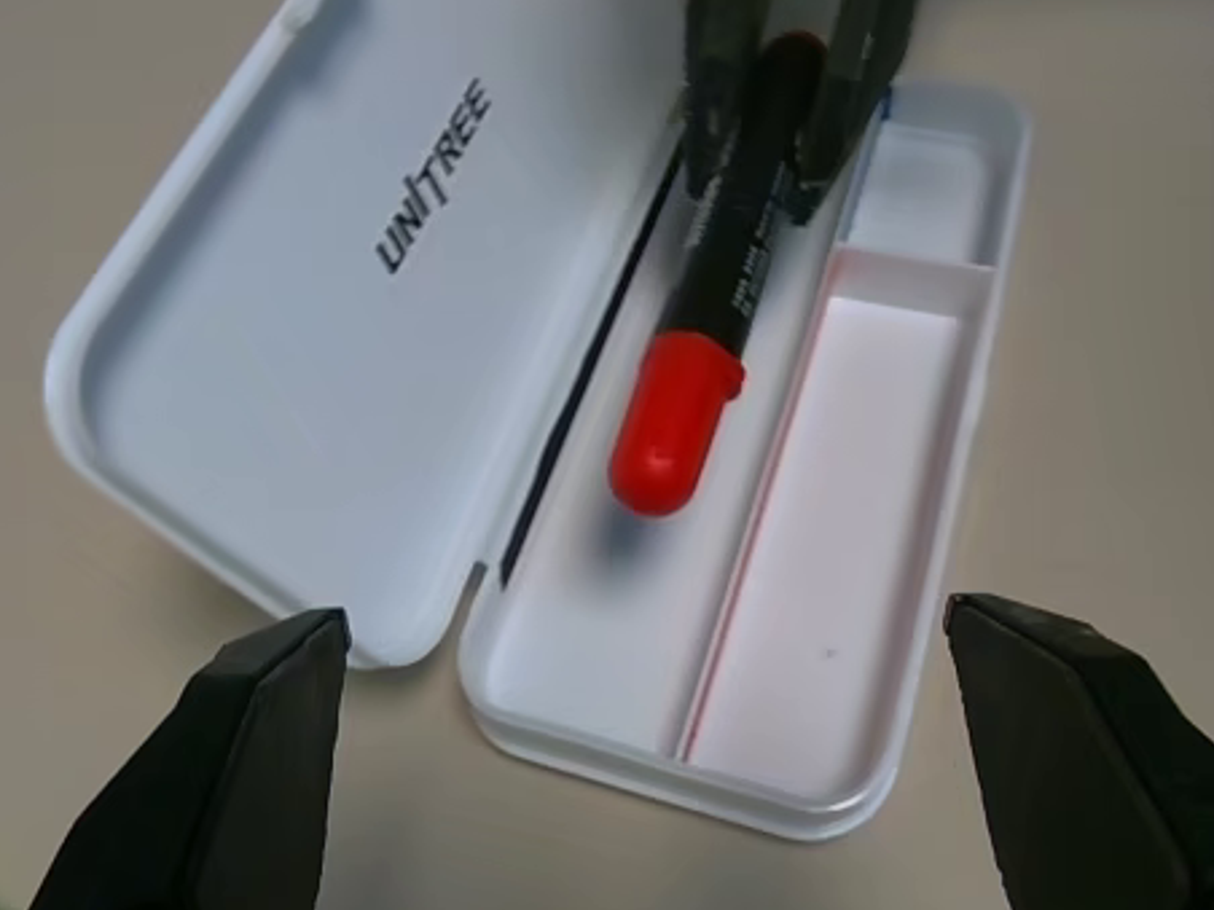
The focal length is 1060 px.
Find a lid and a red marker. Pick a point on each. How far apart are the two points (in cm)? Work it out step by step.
Lid: pixel (315, 361), depth ≈ 18.9 cm
Red marker: pixel (691, 369), depth ≈ 19.5 cm
Offset across the image ≈ 6.8 cm
Depth offset = 19.5 − 18.9 = 0.6 cm
Straight-line distance = √(offset across the image² + depth offset²) = √(6.8² + 0.6²) = 6.8 cm
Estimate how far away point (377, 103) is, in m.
0.200
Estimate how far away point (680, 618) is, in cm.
21.6
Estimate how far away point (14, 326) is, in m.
0.271
